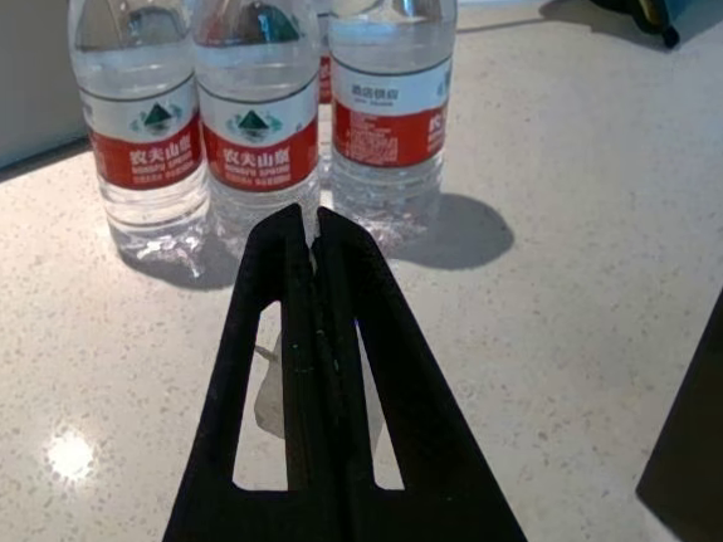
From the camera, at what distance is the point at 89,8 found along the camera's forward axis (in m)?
0.374

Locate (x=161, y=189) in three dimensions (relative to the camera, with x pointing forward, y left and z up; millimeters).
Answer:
(433, 108, 44)

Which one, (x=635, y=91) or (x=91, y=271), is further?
(x=635, y=91)

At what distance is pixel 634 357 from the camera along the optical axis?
429mm

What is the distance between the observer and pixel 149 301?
1.490 ft

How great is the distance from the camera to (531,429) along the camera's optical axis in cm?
39.9

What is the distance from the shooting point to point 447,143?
54.4cm

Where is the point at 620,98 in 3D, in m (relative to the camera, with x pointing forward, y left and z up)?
(0.575, -0.168, 0.114)

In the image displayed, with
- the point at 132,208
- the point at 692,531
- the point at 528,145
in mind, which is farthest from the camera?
the point at 528,145

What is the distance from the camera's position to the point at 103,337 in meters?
0.434

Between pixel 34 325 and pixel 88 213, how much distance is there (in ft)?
0.314

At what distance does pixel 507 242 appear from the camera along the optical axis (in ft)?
1.586

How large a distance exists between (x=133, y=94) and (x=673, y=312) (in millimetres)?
296

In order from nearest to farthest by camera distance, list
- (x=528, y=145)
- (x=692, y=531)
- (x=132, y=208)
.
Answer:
(x=692, y=531)
(x=132, y=208)
(x=528, y=145)

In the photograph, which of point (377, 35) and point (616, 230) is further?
point (616, 230)

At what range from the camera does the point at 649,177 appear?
521mm

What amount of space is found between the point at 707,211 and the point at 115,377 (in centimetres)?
34.5

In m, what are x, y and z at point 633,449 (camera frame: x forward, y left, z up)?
(0.393, -0.121, -0.081)

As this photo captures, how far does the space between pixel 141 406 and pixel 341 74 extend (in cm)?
19.4

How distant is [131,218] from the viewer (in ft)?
1.460

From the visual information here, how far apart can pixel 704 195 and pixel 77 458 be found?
38.2 cm

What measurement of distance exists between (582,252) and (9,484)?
0.327 m

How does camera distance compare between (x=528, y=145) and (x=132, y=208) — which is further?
(x=528, y=145)
